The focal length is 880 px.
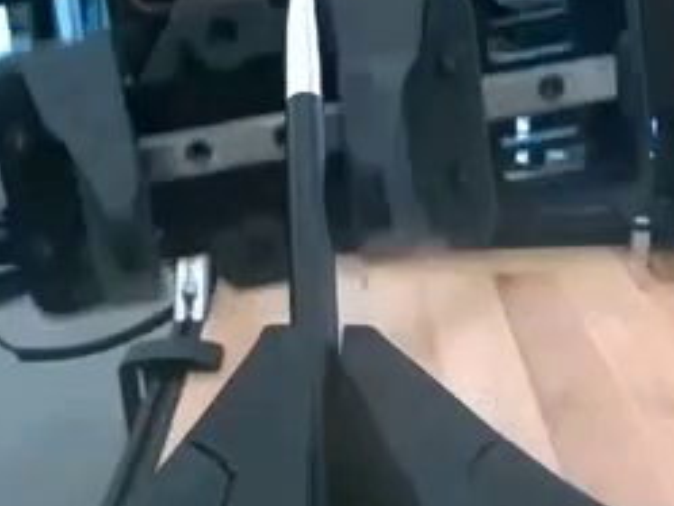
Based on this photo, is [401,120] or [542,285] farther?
[542,285]

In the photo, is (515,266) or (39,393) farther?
(39,393)

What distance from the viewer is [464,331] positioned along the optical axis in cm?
56.0

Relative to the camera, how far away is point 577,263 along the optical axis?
0.65 m

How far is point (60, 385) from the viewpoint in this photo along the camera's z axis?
6.885ft

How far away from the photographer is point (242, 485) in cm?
6.7

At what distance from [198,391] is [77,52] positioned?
34.6 centimetres

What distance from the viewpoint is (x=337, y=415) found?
0.298 feet

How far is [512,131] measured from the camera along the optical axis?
211 mm

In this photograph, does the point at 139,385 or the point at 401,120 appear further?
the point at 139,385

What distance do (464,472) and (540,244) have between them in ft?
2.05

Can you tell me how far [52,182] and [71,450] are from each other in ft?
5.87

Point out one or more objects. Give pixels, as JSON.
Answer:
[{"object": "makeup brush", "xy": [301, 133]}]

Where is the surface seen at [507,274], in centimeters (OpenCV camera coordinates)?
(11.7, 1.5, 63.4)

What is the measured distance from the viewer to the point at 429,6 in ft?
0.59

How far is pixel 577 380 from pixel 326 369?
1.421ft

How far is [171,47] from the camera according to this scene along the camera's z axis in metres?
0.20

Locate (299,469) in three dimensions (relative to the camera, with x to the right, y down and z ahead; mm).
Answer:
(-3, 17, 72)
